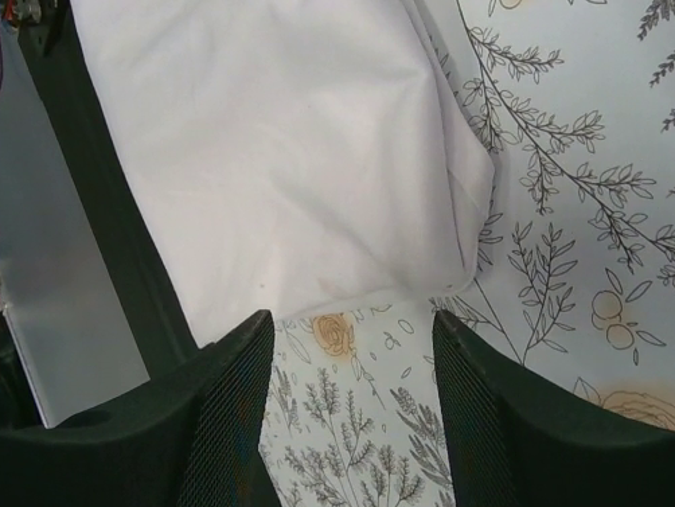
### is the surface at [36, 307] behind the surface at [447, 145] depth-wise
Reply YES or NO.
YES.

### What's the difference between how far the surface at [221, 70] is and how far the surface at [590, 194] is from the camera?
58mm.

### Which is closer to the camera if you compare the surface at [110, 318] and the surface at [534, 207]?
The surface at [534, 207].

### How much distance separates the camera from the surface at [71, 121]?
434mm.

